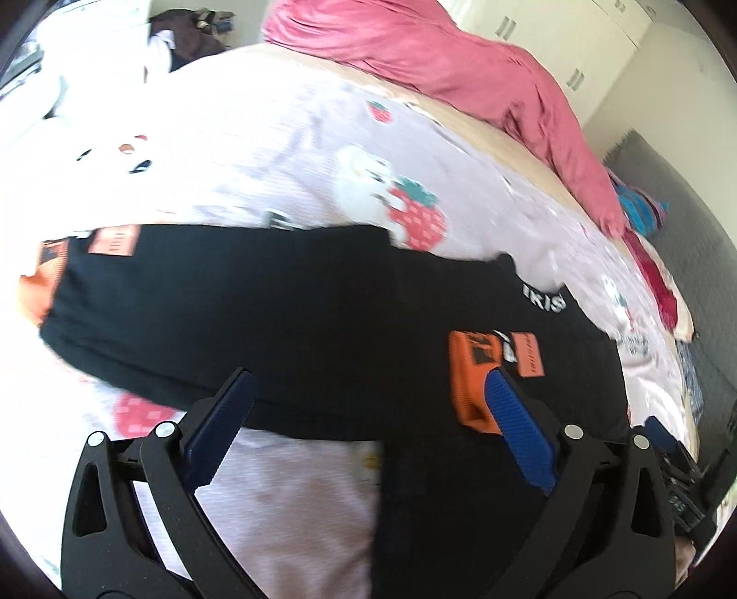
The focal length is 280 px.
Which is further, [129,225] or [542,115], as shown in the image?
[542,115]

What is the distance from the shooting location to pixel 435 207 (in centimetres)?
34.5

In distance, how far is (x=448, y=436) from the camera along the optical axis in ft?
0.56

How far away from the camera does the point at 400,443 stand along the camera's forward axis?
16.0 cm

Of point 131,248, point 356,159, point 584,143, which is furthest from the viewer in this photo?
point 584,143

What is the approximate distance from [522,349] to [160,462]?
0.29 m

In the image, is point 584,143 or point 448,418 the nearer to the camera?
point 448,418

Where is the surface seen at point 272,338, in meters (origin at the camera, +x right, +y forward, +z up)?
(-0.060, 0.169, -0.028)

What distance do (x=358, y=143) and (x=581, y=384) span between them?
0.43 m

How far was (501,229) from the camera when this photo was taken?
1.237 ft

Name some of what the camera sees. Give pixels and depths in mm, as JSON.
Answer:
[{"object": "outstretched sleeve", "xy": [138, 295], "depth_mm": 154}]

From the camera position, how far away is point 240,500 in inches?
4.42

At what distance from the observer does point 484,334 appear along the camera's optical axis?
0.24 metres

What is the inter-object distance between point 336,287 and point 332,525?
0.506ft

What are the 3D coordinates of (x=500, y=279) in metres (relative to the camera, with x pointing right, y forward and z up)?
(0.149, 0.296, 0.016)

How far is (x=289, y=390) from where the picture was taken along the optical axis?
157 millimetres

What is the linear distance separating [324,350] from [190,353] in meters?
0.09

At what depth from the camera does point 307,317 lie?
0.18m
